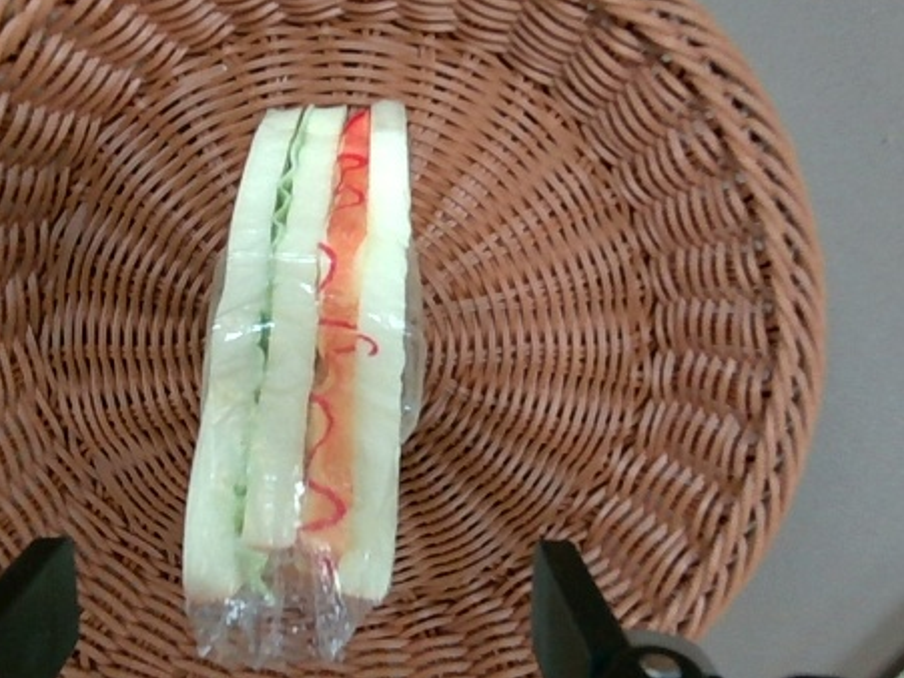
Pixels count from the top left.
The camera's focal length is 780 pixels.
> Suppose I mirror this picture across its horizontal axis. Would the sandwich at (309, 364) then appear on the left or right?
left
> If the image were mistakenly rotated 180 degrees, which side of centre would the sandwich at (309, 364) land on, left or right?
right
